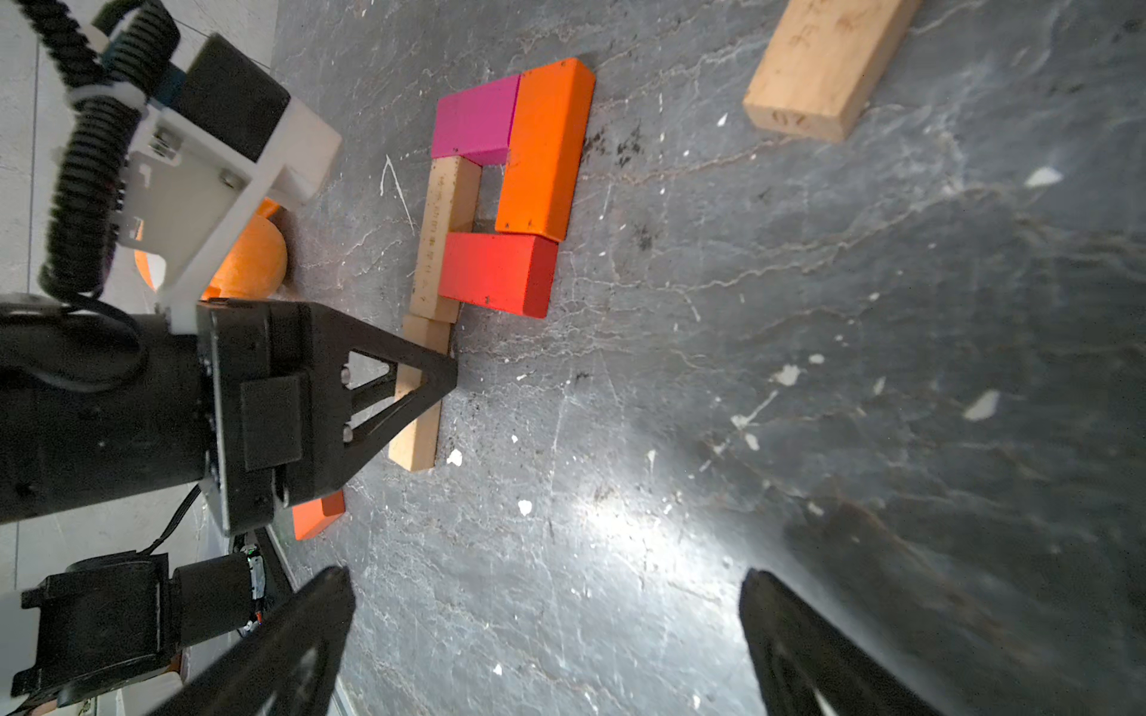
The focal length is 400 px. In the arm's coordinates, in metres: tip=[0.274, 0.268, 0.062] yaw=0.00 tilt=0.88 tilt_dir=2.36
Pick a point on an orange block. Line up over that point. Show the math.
Orange block: at (555, 93)
Going straight down, the gripper lands at: (657, 534)
Error right in the image ≈ -0.028 m
Error up in the image ≈ 0.151 m
Image right, in the arm's axes = (cos(yaw), sin(yaw)) = (cos(0.00), sin(0.00)) = (1.000, 0.000)
Image up, in the arm's axes = (-sin(yaw), cos(yaw)) = (0.000, 1.000)
Move = error right · image right + error up · image up = -0.028 · (1.000, 0.000) + 0.151 · (0.000, 1.000) = (-0.028, 0.151) m
New position = tip + move = (0.274, 0.268) + (-0.028, 0.151) = (0.246, 0.419) m
Length of the move = √((-0.028)² + 0.151²) = 0.154 m
Lined up before moving (within 0.02 m)? 0.154 ≥ 0.02, so no
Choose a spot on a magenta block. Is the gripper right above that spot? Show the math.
Magenta block: at (475, 113)
Going straight down, the gripper lands at: (657, 534)
Error right in the image ≈ -0.076 m
Error up in the image ≈ 0.165 m
Image right, in the arm's axes = (cos(yaw), sin(yaw)) = (cos(0.00), sin(0.00)) = (1.000, 0.000)
Image up, in the arm's axes = (-sin(yaw), cos(yaw)) = (0.000, 1.000)
Move = error right · image right + error up · image up = -0.076 · (1.000, 0.000) + 0.165 · (0.000, 1.000) = (-0.076, 0.165) m
New position = tip + move = (0.274, 0.268) + (-0.076, 0.165) = (0.198, 0.433) m
Length of the move = √((-0.076)² + 0.165²) = 0.182 m
Lined up (within 0.02 m)? 0.182 ≥ 0.02, so no
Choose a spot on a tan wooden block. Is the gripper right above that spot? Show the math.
Tan wooden block: at (833, 43)
Going straight down, the gripper lands at: (657, 534)
Error right in the image ≈ 0.058 m
Error up in the image ≈ 0.120 m
Image right, in the arm's axes = (cos(yaw), sin(yaw)) = (cos(0.00), sin(0.00)) = (1.000, 0.000)
Image up, in the arm's axes = (-sin(yaw), cos(yaw)) = (0.000, 1.000)
Move = error right · image right + error up · image up = 0.058 · (1.000, 0.000) + 0.120 · (0.000, 1.000) = (0.058, 0.120) m
New position = tip + move = (0.274, 0.268) + (0.058, 0.120) = (0.332, 0.388) m
Length of the move = √(0.058² + 0.120²) = 0.133 m
Lined up (within 0.02 m)? 0.133 ≥ 0.02, so no
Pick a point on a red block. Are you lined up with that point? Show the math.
Red block: at (495, 267)
Going straight down, the gripper lands at: (657, 534)
Error right in the image ≈ -0.063 m
Error up in the image ≈ 0.095 m
Image right, in the arm's axes = (cos(yaw), sin(yaw)) = (cos(0.00), sin(0.00)) = (1.000, 0.000)
Image up, in the arm's axes = (-sin(yaw), cos(yaw)) = (0.000, 1.000)
Move = error right · image right + error up · image up = -0.063 · (1.000, 0.000) + 0.095 · (0.000, 1.000) = (-0.063, 0.095) m
New position = tip + move = (0.274, 0.268) + (-0.063, 0.095) = (0.211, 0.363) m
Length of the move = √((-0.063)² + 0.095²) = 0.114 m
Lined up (within 0.02 m)? 0.114 ≥ 0.02, so no
